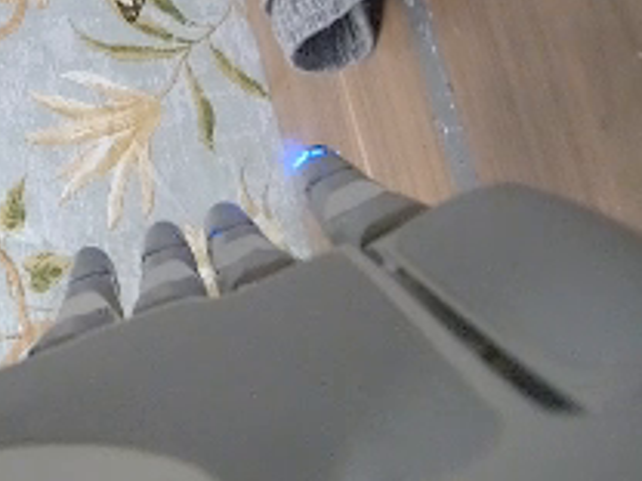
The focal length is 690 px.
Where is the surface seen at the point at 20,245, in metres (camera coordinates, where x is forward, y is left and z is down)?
(0.475, 0.217, 0.007)

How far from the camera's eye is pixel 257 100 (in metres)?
0.52

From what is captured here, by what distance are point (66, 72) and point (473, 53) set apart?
0.34 meters

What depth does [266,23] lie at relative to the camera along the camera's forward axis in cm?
46.4

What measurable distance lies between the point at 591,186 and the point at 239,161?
0.33 metres

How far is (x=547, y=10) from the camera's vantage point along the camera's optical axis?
20.0 centimetres

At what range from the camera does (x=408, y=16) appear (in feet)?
0.89

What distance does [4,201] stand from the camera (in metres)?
0.47

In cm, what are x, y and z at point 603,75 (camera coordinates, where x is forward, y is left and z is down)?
(19.0, -6.2, -3.7)

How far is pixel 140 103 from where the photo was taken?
49.3 cm

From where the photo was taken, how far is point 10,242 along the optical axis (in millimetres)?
473

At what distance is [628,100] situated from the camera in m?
0.19

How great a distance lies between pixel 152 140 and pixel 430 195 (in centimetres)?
25.5

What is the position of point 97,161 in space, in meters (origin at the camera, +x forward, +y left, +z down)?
(0.487, 0.162, -0.051)

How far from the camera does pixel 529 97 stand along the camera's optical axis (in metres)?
0.22
